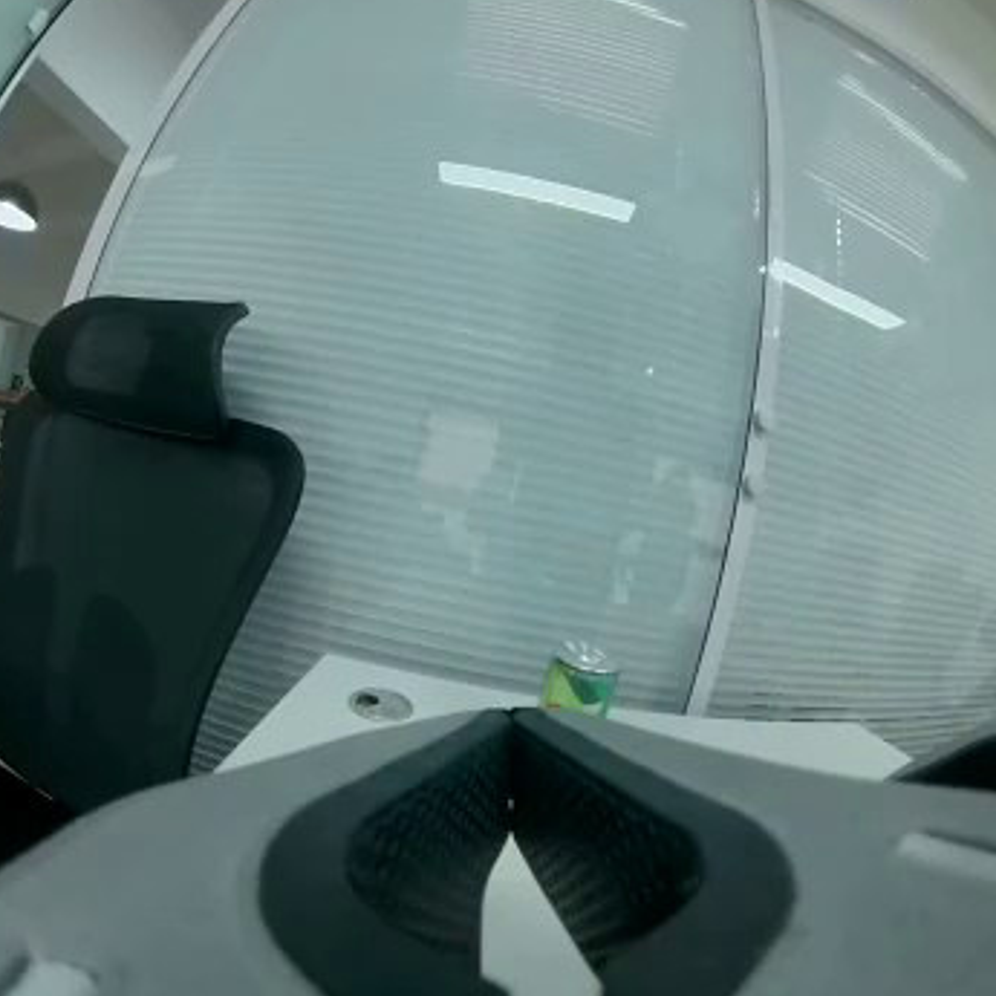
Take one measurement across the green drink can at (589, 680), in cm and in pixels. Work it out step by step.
Real size ≈ 6.1 cm
Edges: (547, 670), (614, 687)
Size in pixels = √((614 − 547)² + (687 − 670)²) = 69 px
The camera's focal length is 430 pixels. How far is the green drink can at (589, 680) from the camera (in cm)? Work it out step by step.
Depth = focal length × real size / size in pixels = 430 × 6.1 / 69 = 38.0 cm
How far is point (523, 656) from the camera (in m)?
0.58
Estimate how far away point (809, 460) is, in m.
0.60
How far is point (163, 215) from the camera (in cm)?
51.9
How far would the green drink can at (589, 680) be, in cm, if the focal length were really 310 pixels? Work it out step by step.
Depth = focal length × real size / size in pixels = 310 × 6.1 / 69 = 27.4 cm
